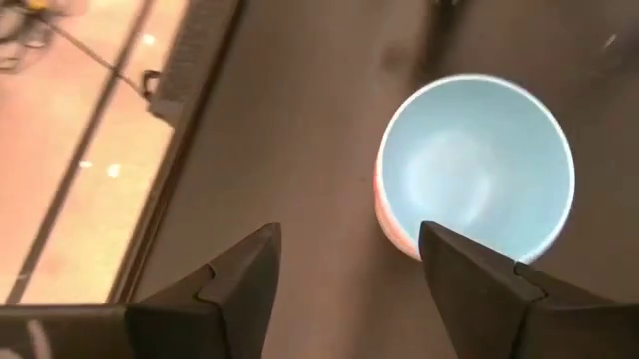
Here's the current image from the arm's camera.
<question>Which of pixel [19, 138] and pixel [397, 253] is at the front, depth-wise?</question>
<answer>pixel [397, 253]</answer>
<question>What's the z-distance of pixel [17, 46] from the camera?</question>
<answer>approximately 1.99 m</answer>
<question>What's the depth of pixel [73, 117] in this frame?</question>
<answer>approximately 1.81 m</answer>
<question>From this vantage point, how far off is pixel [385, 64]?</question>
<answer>approximately 0.51 m</answer>
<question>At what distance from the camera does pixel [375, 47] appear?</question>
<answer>approximately 0.52 m</answer>
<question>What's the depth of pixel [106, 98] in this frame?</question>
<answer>approximately 1.81 m</answer>
